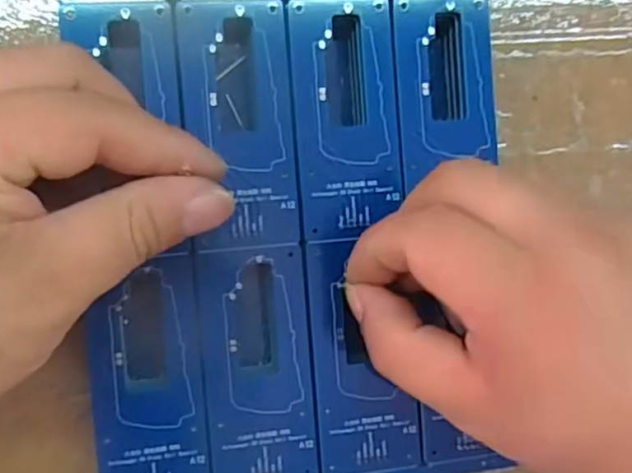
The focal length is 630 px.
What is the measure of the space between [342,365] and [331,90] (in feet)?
0.34

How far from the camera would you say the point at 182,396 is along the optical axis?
0.744 ft

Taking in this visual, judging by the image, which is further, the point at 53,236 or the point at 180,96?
the point at 180,96

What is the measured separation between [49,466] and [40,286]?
0.380 ft

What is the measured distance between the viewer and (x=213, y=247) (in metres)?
0.23

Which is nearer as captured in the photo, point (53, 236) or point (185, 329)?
point (53, 236)

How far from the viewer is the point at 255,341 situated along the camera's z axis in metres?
0.23

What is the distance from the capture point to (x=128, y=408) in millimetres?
221

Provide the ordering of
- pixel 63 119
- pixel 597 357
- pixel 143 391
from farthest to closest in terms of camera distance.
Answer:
pixel 143 391
pixel 597 357
pixel 63 119

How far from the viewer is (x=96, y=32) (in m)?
0.21

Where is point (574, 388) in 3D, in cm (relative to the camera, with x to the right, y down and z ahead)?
(7.0, 4.2, 18.3)

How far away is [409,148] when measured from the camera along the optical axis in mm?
249

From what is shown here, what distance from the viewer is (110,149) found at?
163mm

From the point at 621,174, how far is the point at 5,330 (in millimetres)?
261

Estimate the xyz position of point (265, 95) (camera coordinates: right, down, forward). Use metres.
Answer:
(-0.019, -0.052, 0.234)

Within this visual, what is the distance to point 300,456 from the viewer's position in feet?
0.79

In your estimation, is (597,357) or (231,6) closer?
(597,357)

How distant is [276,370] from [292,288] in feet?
0.10

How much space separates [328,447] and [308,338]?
0.04 meters

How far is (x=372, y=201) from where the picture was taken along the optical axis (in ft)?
0.80

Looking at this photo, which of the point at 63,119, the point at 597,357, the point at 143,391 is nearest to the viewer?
the point at 63,119

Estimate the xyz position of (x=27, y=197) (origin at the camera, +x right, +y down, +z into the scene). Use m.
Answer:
(-0.073, -0.010, 0.152)

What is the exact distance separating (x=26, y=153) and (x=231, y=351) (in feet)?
0.37
